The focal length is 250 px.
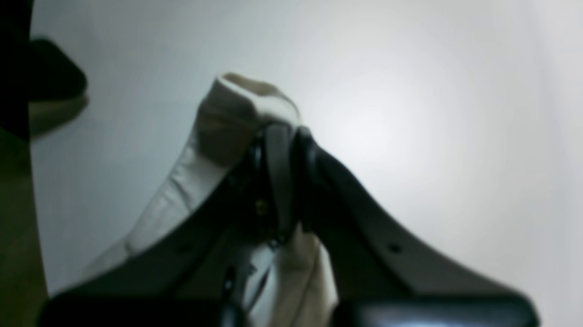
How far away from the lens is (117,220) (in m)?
0.17

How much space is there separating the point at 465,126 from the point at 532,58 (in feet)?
0.30

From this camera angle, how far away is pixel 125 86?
0.19 meters

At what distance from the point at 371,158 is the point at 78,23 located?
0.834 ft

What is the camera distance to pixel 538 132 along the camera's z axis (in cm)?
18.4

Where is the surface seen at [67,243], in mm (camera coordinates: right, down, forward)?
(-147, 52, 163)

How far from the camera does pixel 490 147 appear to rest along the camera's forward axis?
179mm

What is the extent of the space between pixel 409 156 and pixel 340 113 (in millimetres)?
57

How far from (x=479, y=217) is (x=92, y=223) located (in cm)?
25.9

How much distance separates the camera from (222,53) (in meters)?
0.19

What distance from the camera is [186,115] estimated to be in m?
0.18

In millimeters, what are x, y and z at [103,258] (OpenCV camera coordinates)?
(-120, 61, 159)

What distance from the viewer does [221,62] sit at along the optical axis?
19.1 cm

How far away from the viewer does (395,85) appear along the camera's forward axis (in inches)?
7.45

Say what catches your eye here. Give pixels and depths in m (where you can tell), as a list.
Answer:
- table (410, 90): 0.188 m
- t-shirt (241, 112)
